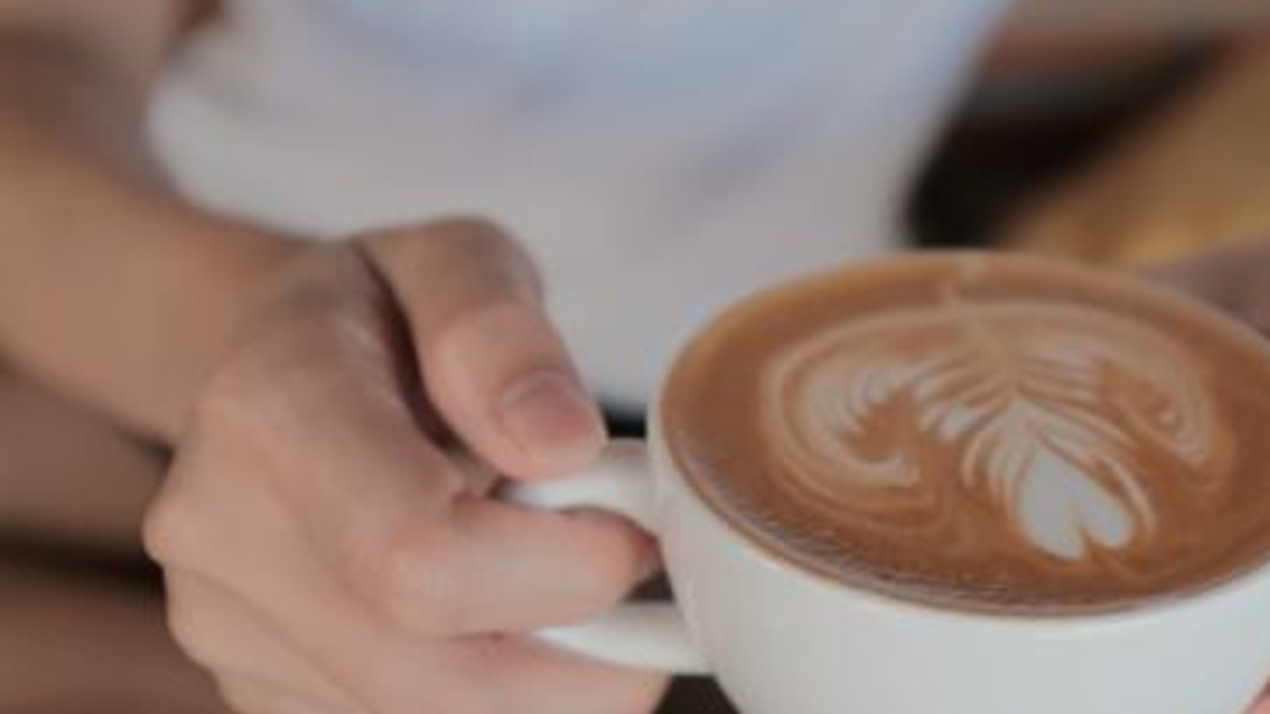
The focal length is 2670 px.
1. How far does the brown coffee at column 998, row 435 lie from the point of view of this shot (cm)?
44.0
